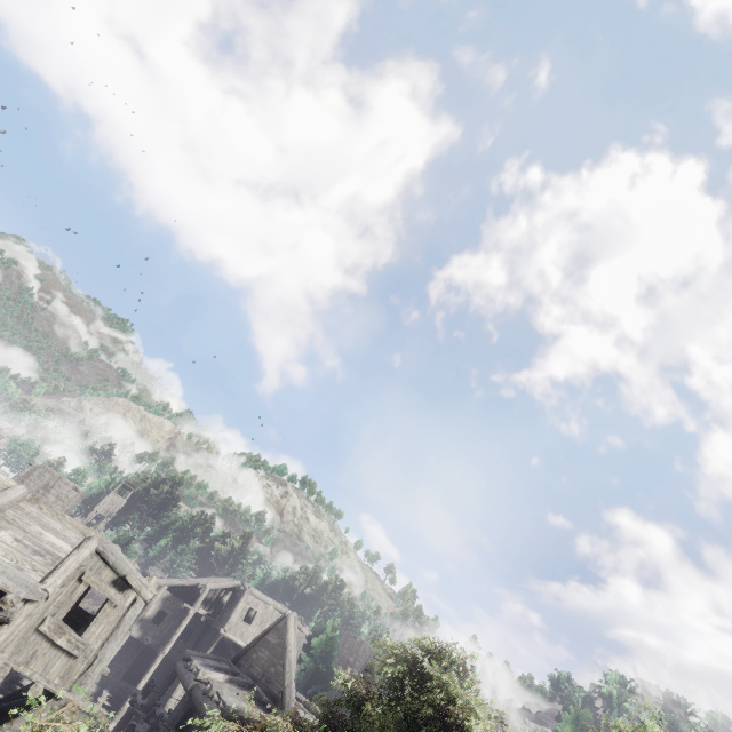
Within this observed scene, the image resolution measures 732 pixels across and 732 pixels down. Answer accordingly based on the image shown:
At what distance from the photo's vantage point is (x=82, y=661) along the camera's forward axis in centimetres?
998

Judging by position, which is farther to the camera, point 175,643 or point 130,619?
point 175,643

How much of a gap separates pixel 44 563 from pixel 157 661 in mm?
22705

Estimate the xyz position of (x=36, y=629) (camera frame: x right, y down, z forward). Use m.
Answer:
(-8.80, 7.03, 9.77)

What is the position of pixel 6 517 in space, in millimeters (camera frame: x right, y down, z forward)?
(-9429, 3972, 9594)

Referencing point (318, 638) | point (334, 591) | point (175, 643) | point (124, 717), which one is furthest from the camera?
point (334, 591)

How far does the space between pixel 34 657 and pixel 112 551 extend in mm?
2682

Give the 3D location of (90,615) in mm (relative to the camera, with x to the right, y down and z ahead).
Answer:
(-10146, 9218, 13500)

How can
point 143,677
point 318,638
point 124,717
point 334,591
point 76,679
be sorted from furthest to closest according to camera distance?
point 334,591 > point 318,638 > point 143,677 > point 124,717 > point 76,679

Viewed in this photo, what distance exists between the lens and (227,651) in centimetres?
2700

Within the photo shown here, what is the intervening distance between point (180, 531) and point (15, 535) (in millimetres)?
82851

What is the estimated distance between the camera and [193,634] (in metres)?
28.4

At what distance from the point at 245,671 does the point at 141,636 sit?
14.1 metres

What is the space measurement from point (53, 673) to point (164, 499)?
76.9m

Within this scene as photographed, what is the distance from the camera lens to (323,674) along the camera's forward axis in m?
29.8

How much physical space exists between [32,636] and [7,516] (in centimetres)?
326

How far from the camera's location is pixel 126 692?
26766 millimetres

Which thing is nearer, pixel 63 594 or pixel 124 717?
pixel 63 594

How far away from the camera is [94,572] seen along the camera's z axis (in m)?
10.8

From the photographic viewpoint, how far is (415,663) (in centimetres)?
1012

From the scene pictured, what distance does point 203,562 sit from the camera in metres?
66.9

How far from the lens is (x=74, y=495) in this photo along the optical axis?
35.0 meters

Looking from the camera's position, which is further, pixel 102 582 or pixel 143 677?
pixel 143 677
